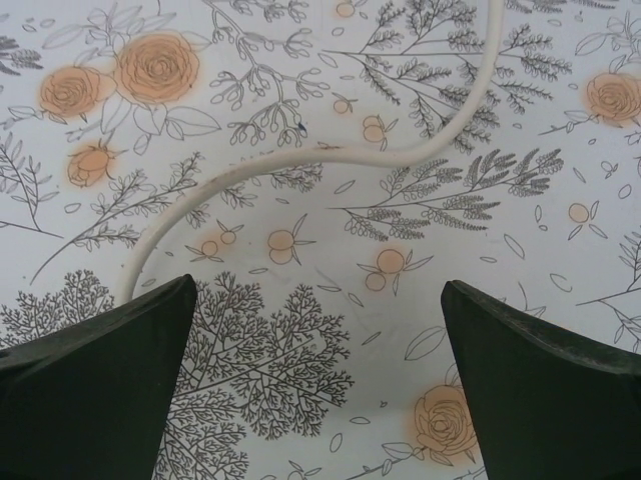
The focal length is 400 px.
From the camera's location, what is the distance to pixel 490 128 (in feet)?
0.609

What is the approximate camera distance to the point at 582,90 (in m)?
0.192

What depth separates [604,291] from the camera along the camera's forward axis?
17.0 cm

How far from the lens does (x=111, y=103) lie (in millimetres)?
182

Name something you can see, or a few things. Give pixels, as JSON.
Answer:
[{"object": "white cable", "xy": [300, 161]}]

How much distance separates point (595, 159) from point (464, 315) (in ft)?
0.388

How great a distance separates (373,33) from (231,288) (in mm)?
142

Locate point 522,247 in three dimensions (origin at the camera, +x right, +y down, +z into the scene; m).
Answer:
(0.088, 0.004, 0.173)

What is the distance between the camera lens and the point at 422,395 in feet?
0.517

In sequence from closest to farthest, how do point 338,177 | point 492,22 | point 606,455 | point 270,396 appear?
point 606,455
point 270,396
point 338,177
point 492,22

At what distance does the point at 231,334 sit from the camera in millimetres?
161

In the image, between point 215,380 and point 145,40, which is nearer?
point 215,380

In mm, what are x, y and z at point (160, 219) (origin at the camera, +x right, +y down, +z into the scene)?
(-70, -8, 170)

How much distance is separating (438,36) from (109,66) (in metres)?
0.161

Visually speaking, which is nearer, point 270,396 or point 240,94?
point 270,396

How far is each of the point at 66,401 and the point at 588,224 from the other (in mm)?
201

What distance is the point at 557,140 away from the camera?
18.6cm

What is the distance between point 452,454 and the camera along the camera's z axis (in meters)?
0.153
